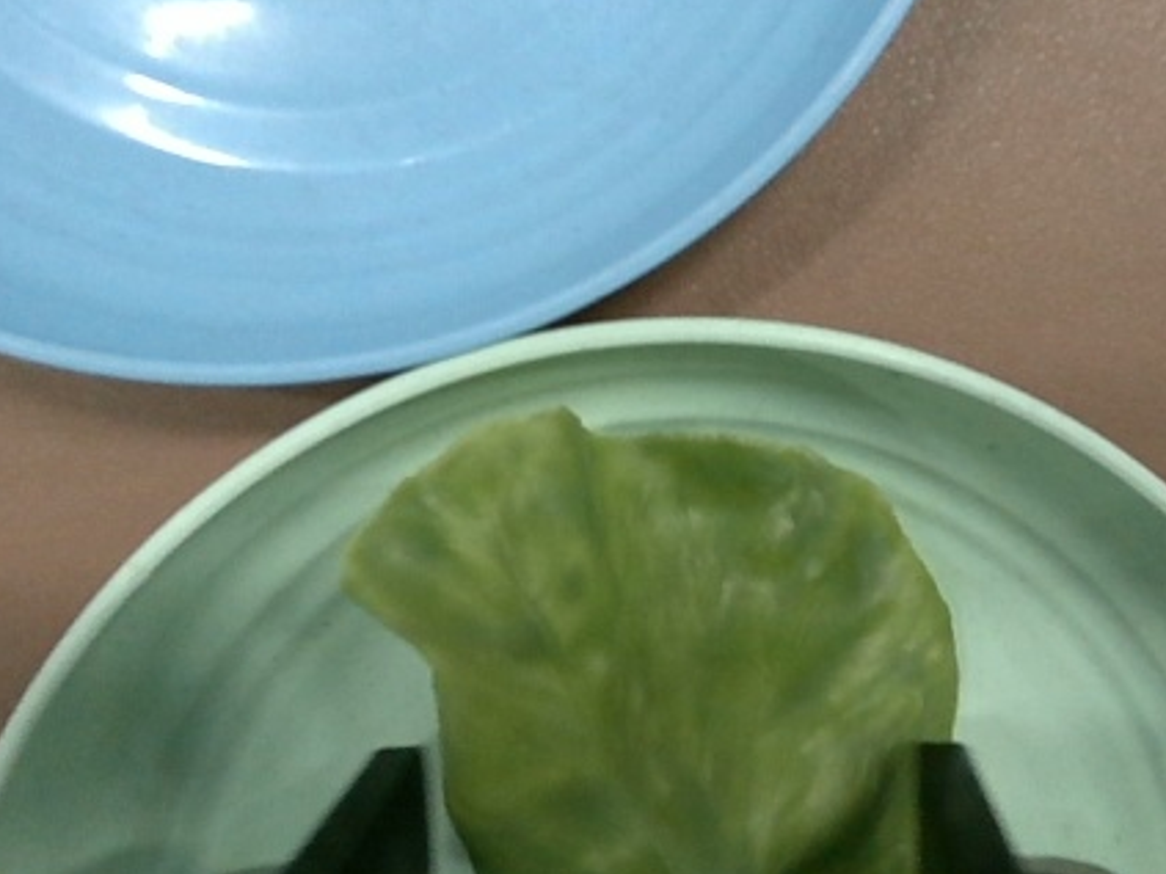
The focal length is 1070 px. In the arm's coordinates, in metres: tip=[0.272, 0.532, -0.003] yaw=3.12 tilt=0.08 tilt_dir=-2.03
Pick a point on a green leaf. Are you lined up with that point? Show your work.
Green leaf: pixel (684, 632)
Spot straight below the gripper: (672, 775)
Error right in the image: about 0.003 m
Error up in the image: about 0.029 m
Image right, in the arm's axes = (cos(yaw), sin(yaw)) = (cos(3.12), sin(3.12)) = (-1.000, 0.022)
Image up, in the arm's axes = (-sin(yaw), cos(yaw)) = (-0.022, -1.000)
Move = error right * image right + error up * image up = 0.003 * (-1.000, 0.022) + 0.029 * (-0.022, -1.000) = (-0.004, -0.029) m
Goal = tip + move = (0.272, 0.532) + (-0.004, -0.029) = (0.268, 0.503) m
Distance to move = sqrt((-0.004)^2 + (-0.029)^2) = 0.029 m
Lined up (within 0.02 m)? 0.029 >= 0.02, so no
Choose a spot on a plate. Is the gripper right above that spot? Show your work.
Plate: pixel (290, 53)
Spot straight below the gripper: (672, 775)
Error right in the image: about -0.052 m
Error up in the image: about 0.109 m
Image right, in the arm's axes = (cos(yaw), sin(yaw)) = (cos(3.12), sin(3.12)) = (-1.000, 0.022)
Image up, in the arm's axes = (-sin(yaw), cos(yaw)) = (-0.022, -1.000)
Move = error right * image right + error up * image up = -0.052 * (-1.000, 0.022) + 0.109 * (-0.022, -1.000) = (0.050, -0.110) m
Goal = tip + move = (0.272, 0.532) + (0.050, -0.110) = (0.322, 0.422) m
Distance to move = sqrt(0.050^2 + (-0.110)^2) = 0.121 m
Lined up (within 0.02 m)? 0.121 >= 0.02, so no
